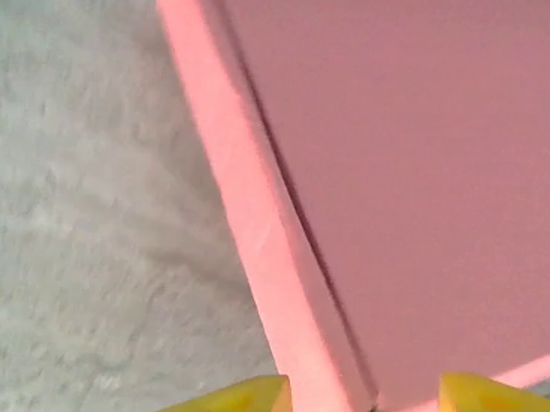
**does the point at column 154, row 279 exceed 10 centimetres in distance from the camera**
Yes

**does the point at column 456, row 323 exceed 16 centimetres in distance from the camera**
No

**does the point at column 323, row 321 exceed 20 centimetres in distance from the camera**
No

**does the point at column 299, row 129 exceed 26 centimetres in distance from the camera**
No

**does the point at column 543, row 288 exceed 30 centimetres in distance from the camera**
No

**does the point at column 526, row 194 exceed 20 centimetres in distance from the camera**
No

**Compute the depth of the point at column 374, row 20 in camera coordinates. Answer in centimetres. Roughly is fine. Answer in a sentence.**
That's 16 centimetres.

**Taking depth into account, what's the distance between the point at column 299, row 129 and the point at column 526, row 194 (centimetres)? Roughly is fine. Answer in a sentence.**
It comes to 6 centimetres.

